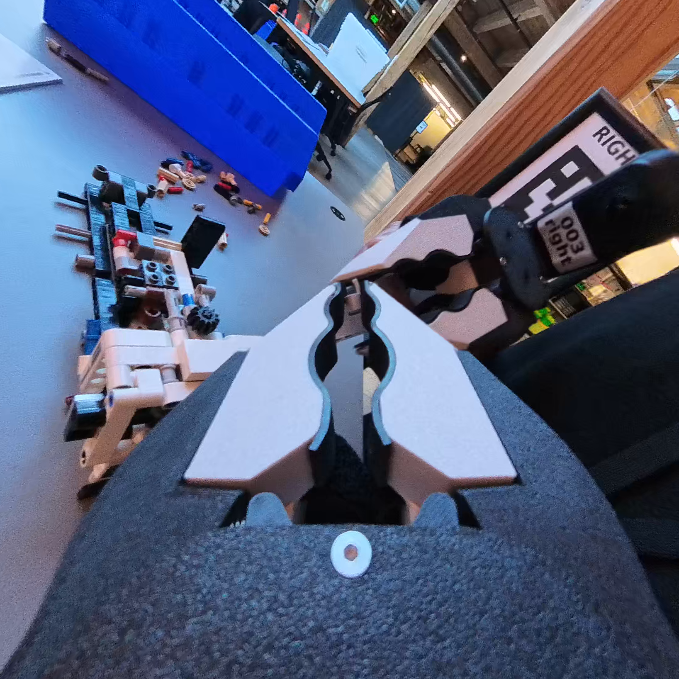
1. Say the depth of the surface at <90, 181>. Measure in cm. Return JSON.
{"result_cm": 25.2}
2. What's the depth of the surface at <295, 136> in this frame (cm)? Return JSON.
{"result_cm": 38.0}
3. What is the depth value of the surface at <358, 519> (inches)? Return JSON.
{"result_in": 8.7}
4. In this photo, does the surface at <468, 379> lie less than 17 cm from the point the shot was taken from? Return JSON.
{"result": true}
